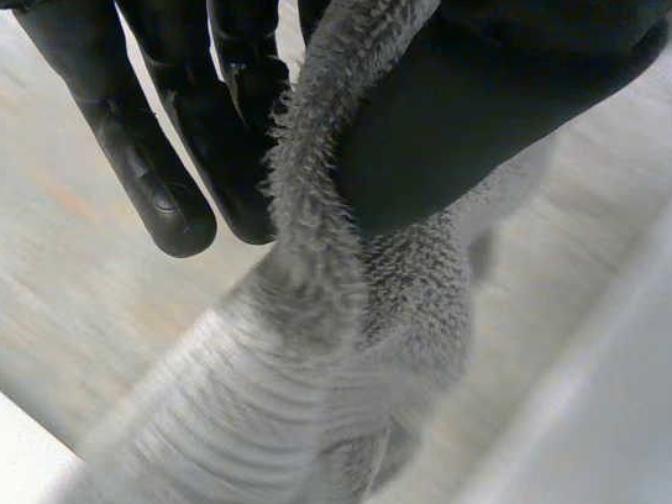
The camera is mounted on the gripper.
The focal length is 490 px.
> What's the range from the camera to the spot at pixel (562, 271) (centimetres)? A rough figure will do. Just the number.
59
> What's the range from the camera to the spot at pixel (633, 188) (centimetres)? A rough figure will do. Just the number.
60
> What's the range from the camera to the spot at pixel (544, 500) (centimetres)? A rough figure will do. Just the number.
45
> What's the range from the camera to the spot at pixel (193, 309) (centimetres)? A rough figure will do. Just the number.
57
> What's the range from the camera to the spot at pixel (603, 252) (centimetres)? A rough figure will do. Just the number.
60
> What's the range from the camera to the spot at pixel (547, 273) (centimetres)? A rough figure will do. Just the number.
59
